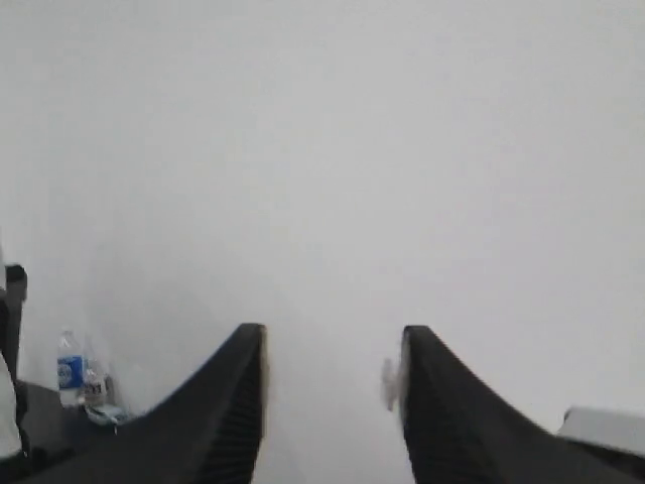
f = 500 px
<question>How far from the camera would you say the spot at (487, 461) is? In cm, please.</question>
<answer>About 6.6 cm.</answer>
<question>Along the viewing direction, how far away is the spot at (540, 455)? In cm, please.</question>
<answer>About 6.8 cm.</answer>
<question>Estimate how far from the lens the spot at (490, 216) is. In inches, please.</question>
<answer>About 17.2 in.</answer>
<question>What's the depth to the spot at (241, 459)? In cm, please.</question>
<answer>About 9.7 cm.</answer>
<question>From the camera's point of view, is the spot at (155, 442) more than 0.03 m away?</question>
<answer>Yes.</answer>
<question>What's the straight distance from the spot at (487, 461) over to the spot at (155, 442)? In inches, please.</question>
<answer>About 1.8 in.</answer>
